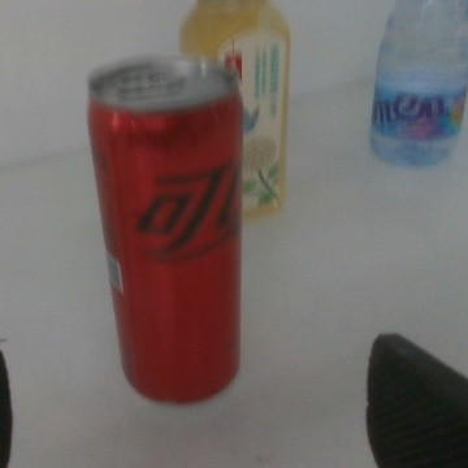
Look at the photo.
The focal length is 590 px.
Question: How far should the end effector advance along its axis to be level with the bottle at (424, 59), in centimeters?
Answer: 32.2 cm more.

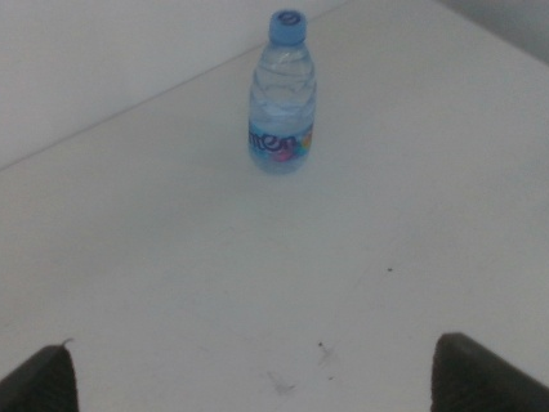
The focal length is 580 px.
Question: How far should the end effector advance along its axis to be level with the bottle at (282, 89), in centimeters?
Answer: 43.9 cm more.

